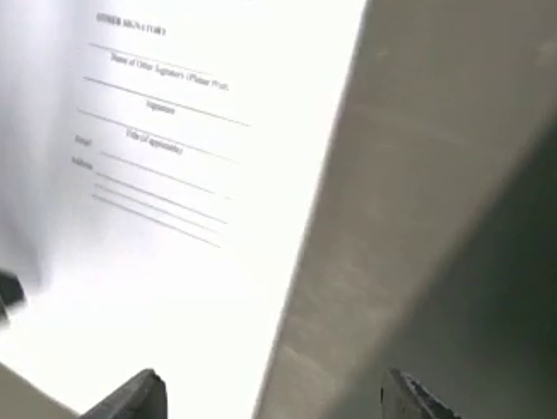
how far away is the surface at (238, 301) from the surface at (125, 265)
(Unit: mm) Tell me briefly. Somewhere around 56 mm.
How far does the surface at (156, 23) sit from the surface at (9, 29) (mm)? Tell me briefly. Estimated: 84 mm.
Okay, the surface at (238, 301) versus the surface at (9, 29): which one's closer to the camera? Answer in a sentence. The surface at (238, 301) is the nearer one.
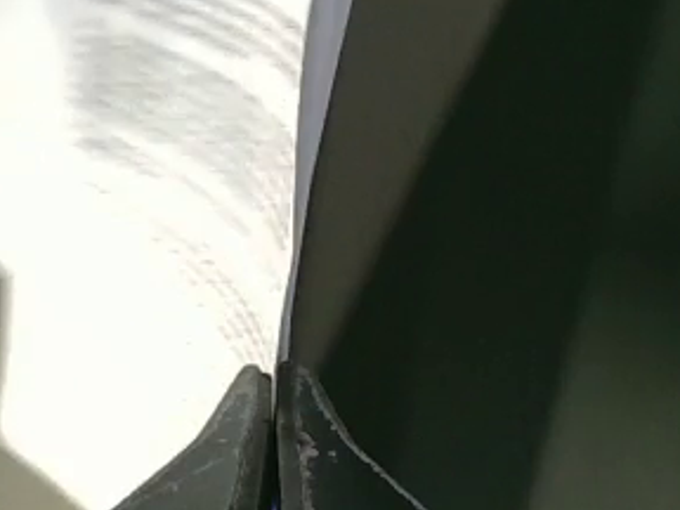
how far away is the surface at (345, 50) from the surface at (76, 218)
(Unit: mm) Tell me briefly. Somewhere around 110 mm.
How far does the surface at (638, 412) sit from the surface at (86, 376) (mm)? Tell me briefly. Estimated: 172 mm.
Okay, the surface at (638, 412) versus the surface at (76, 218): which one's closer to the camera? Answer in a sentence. The surface at (638, 412) is the nearer one.
